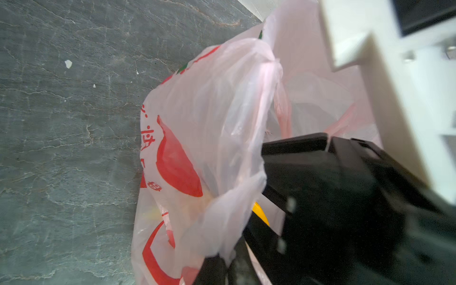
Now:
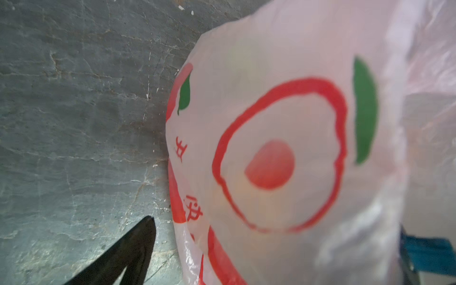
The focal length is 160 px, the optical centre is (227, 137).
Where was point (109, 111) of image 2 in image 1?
[126, 164]
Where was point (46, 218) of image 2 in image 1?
[76, 258]
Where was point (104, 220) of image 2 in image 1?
[122, 257]
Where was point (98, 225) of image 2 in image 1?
[117, 262]
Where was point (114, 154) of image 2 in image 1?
[130, 198]
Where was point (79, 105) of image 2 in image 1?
[105, 162]
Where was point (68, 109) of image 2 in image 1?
[97, 165]
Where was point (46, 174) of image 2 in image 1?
[79, 220]
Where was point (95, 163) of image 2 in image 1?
[116, 206]
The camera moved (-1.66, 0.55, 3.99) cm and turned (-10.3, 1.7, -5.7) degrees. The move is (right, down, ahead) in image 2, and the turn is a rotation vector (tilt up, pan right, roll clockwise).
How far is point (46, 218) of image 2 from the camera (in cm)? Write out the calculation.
In image 1: (76, 258)
Lens distortion: small, but non-square pixels can throw off triangulation
Depth ≈ 12.6 cm
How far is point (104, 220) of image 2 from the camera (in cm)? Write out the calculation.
In image 1: (122, 257)
Lens distortion: small, but non-square pixels can throw off triangulation
Depth ≈ 14.4 cm
